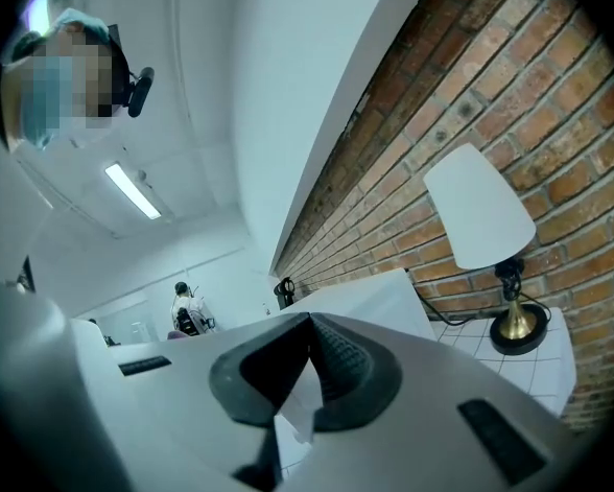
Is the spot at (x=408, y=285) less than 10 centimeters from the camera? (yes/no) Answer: No.
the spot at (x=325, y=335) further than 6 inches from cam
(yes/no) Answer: No.
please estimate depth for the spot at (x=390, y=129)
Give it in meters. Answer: 0.341 meters, roughly.
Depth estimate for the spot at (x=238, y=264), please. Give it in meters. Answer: About 2.890 meters.
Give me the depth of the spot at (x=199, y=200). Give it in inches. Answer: The depth is 99.3 inches.
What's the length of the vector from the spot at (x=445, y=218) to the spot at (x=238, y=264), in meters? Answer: That's roughly 3.116 meters.
